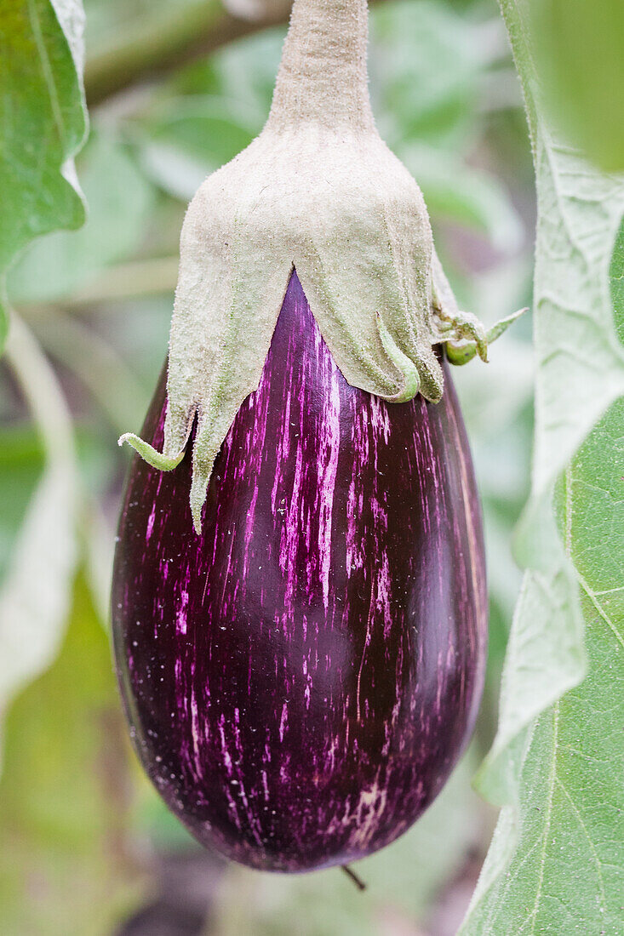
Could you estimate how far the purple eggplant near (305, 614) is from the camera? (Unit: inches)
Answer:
14.7 inches
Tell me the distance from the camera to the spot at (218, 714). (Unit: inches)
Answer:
15.0 inches
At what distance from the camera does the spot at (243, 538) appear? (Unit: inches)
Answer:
14.7 inches
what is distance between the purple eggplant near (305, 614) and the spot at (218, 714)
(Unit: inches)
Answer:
1.3 inches
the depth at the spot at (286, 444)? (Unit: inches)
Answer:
14.7 inches
